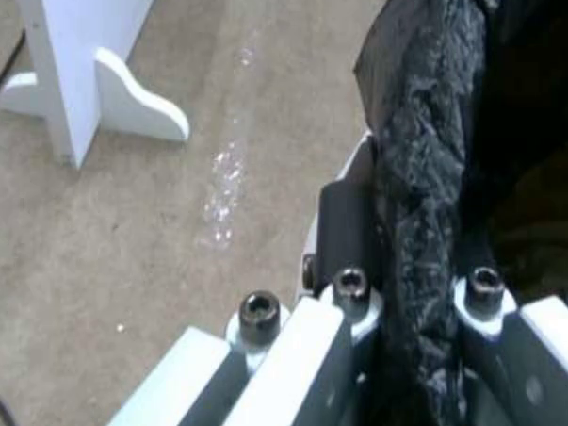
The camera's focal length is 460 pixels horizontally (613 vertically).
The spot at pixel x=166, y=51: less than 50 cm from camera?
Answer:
no
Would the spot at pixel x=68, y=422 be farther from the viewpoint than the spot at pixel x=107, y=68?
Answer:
no
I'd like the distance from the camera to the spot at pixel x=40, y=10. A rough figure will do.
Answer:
55 cm
